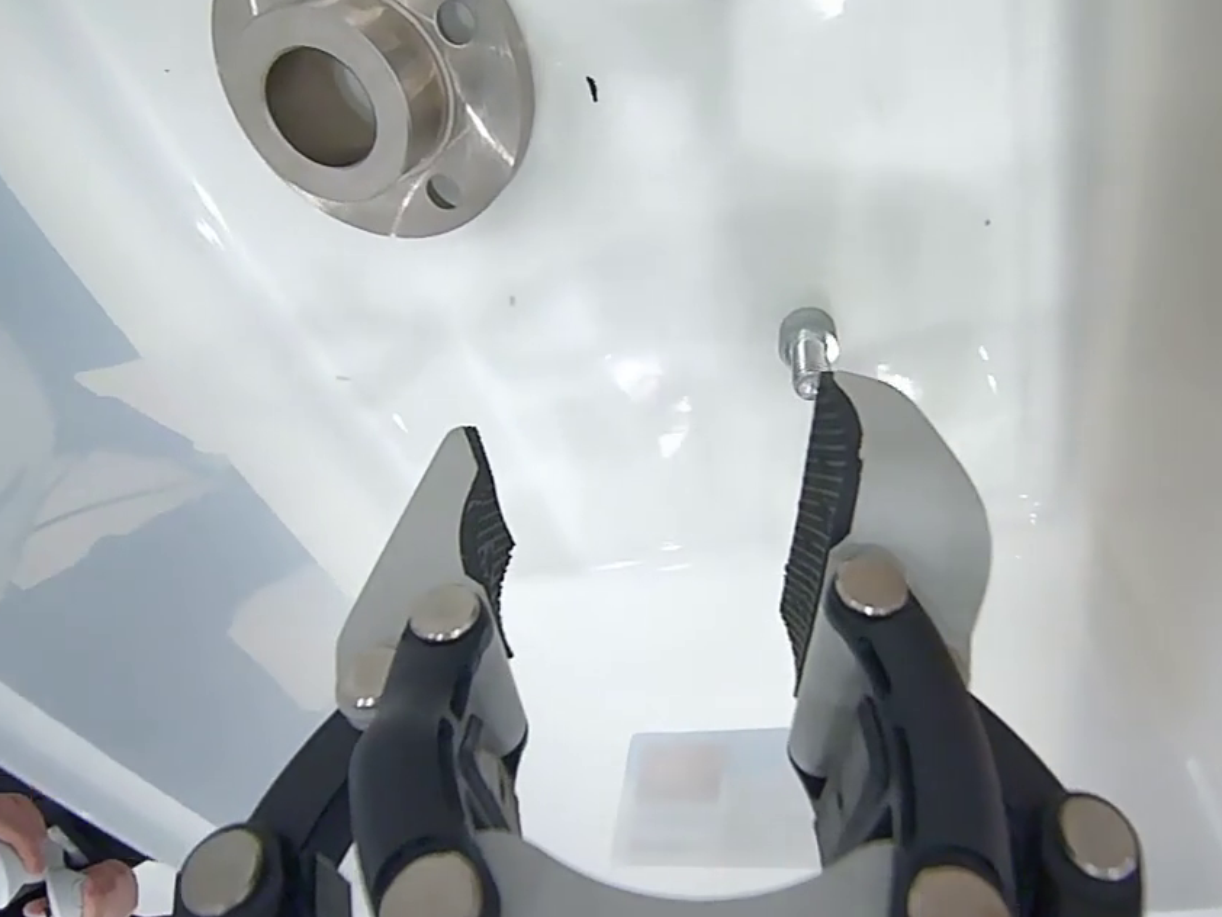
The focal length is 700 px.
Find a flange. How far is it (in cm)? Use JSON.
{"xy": [373, 84], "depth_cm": 10.5}
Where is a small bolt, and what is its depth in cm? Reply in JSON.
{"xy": [803, 346], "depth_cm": 15.2}
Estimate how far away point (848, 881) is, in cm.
6.0
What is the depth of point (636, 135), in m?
0.131
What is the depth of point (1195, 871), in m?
0.116
